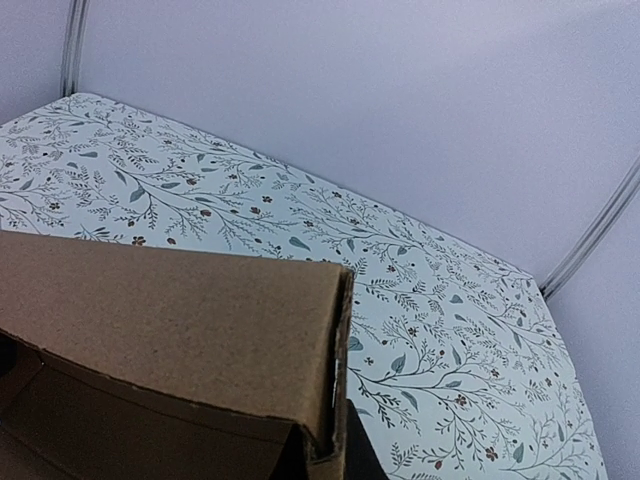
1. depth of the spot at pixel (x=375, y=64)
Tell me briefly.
Close to 510 mm.
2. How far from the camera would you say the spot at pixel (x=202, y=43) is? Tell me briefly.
I'd say 520 mm.
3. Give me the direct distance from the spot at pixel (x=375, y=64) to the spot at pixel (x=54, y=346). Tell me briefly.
Close to 572 mm.
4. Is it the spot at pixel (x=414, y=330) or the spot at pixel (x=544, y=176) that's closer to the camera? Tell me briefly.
The spot at pixel (x=414, y=330) is in front.
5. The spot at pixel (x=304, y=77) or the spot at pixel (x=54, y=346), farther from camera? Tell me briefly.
The spot at pixel (x=304, y=77) is farther.
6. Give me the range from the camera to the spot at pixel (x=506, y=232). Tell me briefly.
641 mm or so.
